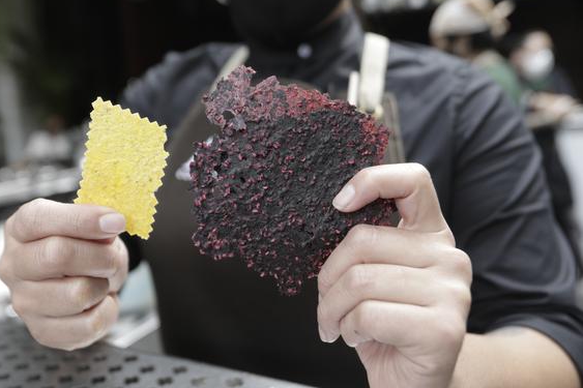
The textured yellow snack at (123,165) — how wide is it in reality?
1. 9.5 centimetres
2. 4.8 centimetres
2

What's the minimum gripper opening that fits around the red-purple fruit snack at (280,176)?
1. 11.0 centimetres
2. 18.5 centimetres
1

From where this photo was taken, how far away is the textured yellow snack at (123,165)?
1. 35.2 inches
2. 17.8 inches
2

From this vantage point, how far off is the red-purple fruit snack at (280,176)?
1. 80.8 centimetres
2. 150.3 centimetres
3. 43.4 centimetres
3

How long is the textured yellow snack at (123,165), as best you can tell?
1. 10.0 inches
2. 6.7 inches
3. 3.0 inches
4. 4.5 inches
3

